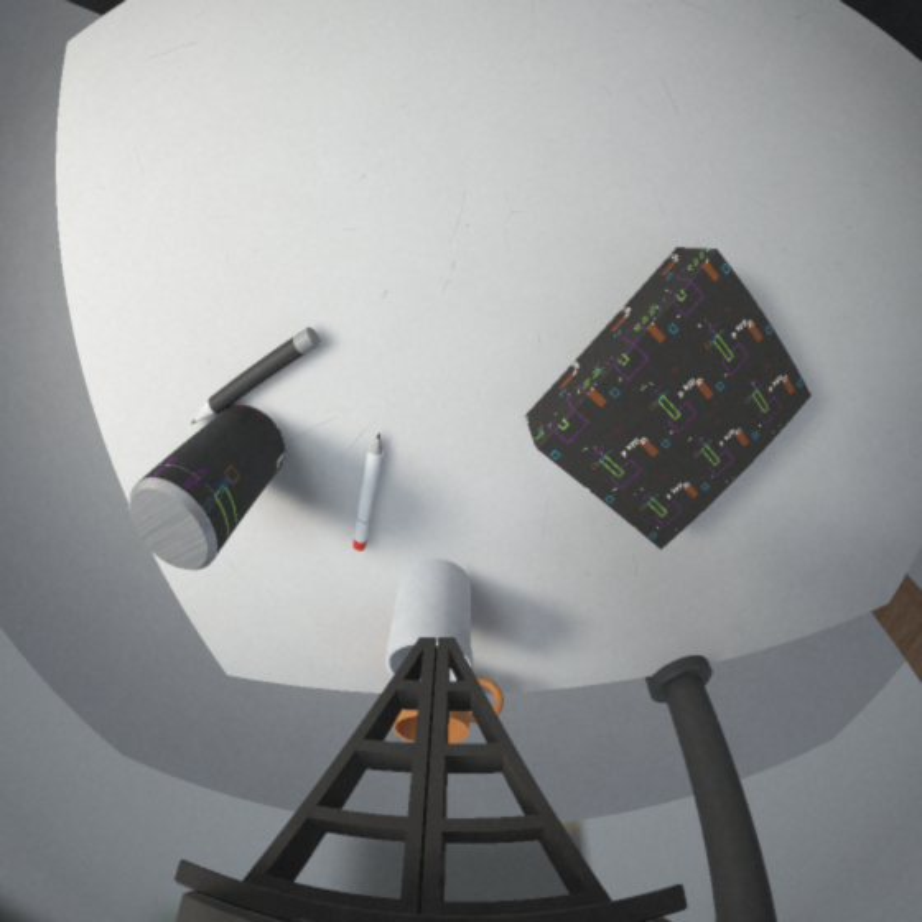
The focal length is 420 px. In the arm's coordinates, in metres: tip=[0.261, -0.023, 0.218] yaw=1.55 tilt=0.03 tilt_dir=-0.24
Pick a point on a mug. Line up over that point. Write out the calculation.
Mug: at (430, 610)
Where the gripper would land: (455, 404)
Offset right in the picture ≈ -0.021 m
Offset up in the picture ≈ -0.138 m
Picture right, in the arm's axes = (cos(yaw), sin(yaw)) = (cos(1.55), sin(1.55)) = (0.021, 1.000)
Picture up, in the arm's axes = (-sin(yaw), cos(yaw)) = (-1.000, 0.021)
Move = offset right × picture right + offset up × picture up = -0.021 × (0.021, 1.000) + (-0.138) × (-1.000, 0.021) = (0.138, -0.024) m
Goal = tip + move = (0.261, -0.023) + (0.138, -0.024) = (0.399, -0.047) m
Distance to move = √(0.138² + (-0.024)²) = 0.140 m
Lined up before the move (within 0.02 m)? 0.140 ≥ 0.02, so no
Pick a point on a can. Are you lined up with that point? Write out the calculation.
Can: at (206, 486)
Where the gripper would land: (455, 404)
Offset right in the picture ≈ -0.138 m
Offset up in the picture ≈ -0.004 m
Picture right, in the arm's axes = (cos(yaw), sin(yaw)) = (cos(1.55), sin(1.55)) = (0.021, 1.000)
Picture up, in the arm's axes = (-sin(yaw), cos(yaw)) = (-1.000, 0.021)
Move = offset right × picture right + offset up × picture up = -0.138 × (0.021, 1.000) + (-0.004) × (-1.000, 0.021) = (0.001, -0.138) m
Goal = tip + move = (0.261, -0.023) + (0.001, -0.138) = (0.262, -0.161) m
Distance to move = √(0.001² + (-0.138)²) = 0.138 m
Lined up (within 0.02 m)? 0.138 ≥ 0.02, so no
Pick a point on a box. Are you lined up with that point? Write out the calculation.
Box: at (670, 397)
Where the gripper would land: (455, 404)
Offset right in the picture ≈ 0.133 m
Offset up in the picture ≈ 0.025 m
Picture right, in the arm's axes = (cos(yaw), sin(yaw)) = (cos(1.55), sin(1.55)) = (0.021, 1.000)
Picture up, in the arm's axes = (-sin(yaw), cos(yaw)) = (-1.000, 0.021)
Move = offset right × picture right + offset up × picture up = 0.133 × (0.021, 1.000) + 0.025 × (-1.000, 0.021) = (-0.022, 0.134) m
Goal = tip + move = (0.261, -0.023) + (-0.022, 0.134) = (0.239, 0.111) m
Distance to move = √((-0.022)² + 0.134²) = 0.136 m
Lined up (within 0.02 m)? 0.136 ≥ 0.02, so no
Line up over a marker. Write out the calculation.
Marker: at (367, 494)
Where the gripper would land: (455, 404)
Offset right in the picture ≈ -0.069 m
Offset up in the picture ≈ -0.065 m
Picture right, in the arm's axes = (cos(yaw), sin(yaw)) = (cos(1.55), sin(1.55)) = (0.021, 1.000)
Picture up, in the arm's axes = (-sin(yaw), cos(yaw)) = (-1.000, 0.021)
Move = offset right × picture right + offset up × picture up = -0.069 × (0.021, 1.000) + (-0.065) × (-1.000, 0.021) = (0.064, -0.070) m
Goal = tip + move = (0.261, -0.023) + (0.064, -0.070) = (0.325, -0.093) m
Distance to move = √(0.064² + (-0.070)²) = 0.095 m
Lined up before the move (within 0.02 m)? 0.095 ≥ 0.02, so no
